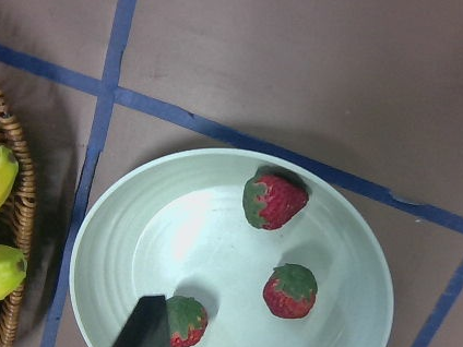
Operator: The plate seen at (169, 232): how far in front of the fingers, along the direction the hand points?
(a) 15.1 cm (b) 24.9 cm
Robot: (a)
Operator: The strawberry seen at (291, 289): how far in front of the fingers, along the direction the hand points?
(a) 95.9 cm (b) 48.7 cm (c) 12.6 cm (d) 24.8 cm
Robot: (c)
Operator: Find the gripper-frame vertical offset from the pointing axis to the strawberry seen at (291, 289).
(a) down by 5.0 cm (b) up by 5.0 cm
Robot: (a)
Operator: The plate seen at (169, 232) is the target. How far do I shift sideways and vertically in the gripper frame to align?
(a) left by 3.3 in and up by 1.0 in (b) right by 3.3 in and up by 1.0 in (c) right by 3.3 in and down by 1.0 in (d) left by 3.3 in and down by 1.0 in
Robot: (d)
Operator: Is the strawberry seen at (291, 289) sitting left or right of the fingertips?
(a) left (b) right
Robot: (a)
